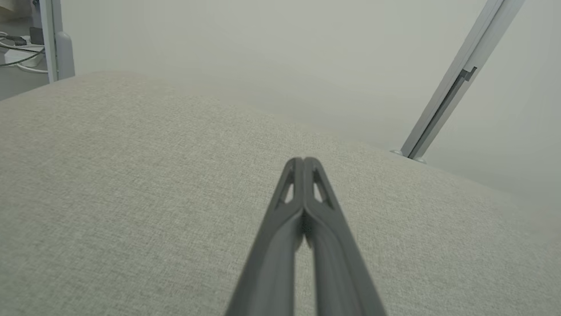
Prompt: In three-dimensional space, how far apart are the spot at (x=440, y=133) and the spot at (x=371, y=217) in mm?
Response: 541

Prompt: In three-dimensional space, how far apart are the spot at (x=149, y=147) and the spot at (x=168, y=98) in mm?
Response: 140

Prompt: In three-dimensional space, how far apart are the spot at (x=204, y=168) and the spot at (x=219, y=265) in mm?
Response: 115

